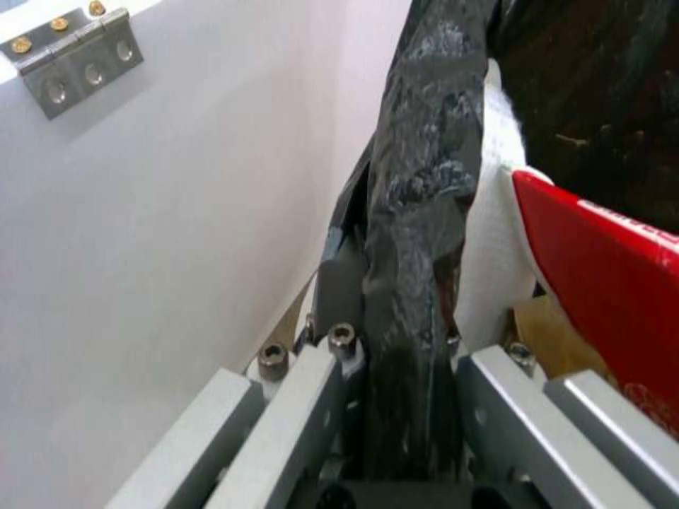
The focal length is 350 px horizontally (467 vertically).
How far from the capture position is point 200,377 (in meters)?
0.394

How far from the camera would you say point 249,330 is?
0.454m

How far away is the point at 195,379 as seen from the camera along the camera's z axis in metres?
0.388

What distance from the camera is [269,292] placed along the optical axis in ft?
1.507

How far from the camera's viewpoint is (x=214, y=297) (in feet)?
1.296

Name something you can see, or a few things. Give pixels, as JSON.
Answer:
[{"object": "black bag", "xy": [410, 211]}]

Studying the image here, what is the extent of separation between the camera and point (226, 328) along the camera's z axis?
0.413 metres
